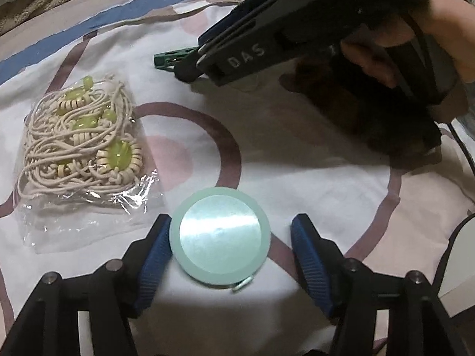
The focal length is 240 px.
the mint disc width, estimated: 5 cm
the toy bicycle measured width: Can't see any toy bicycle
